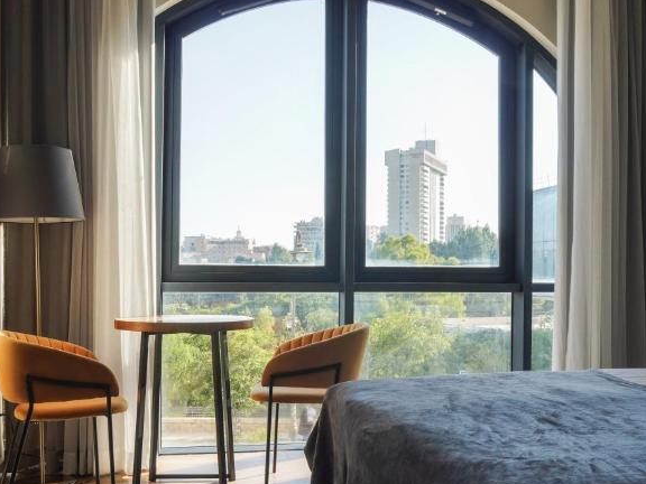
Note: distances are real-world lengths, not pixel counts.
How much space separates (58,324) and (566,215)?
9.13ft

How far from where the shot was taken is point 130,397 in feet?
12.0

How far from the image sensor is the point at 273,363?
3.18 metres

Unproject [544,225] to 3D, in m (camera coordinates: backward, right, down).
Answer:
(-4.32, 1.31, -0.09)

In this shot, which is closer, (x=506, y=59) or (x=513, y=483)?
(x=513, y=483)

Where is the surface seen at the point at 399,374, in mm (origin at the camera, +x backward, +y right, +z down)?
(-4150, 442, 765)

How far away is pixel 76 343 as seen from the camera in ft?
11.9

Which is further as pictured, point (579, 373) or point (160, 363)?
point (160, 363)

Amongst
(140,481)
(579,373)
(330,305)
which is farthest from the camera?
(330,305)

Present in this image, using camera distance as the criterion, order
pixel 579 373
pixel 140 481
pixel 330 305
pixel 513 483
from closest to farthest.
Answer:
1. pixel 513 483
2. pixel 579 373
3. pixel 140 481
4. pixel 330 305

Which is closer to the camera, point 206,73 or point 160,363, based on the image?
point 160,363

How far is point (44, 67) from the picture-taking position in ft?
12.1

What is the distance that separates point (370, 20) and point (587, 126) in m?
1.37

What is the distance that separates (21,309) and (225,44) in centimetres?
184

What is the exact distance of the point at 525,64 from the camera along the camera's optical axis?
4346 millimetres

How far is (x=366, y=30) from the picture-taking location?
4272 mm

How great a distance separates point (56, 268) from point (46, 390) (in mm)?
935

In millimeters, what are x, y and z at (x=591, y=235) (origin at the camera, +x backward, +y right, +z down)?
(-3978, 1470, -32)

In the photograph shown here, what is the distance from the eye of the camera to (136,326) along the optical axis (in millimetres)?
3089

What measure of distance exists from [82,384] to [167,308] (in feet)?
3.82

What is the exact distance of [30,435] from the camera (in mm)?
3632

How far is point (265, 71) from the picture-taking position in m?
4.22

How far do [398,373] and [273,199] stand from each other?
4.06ft
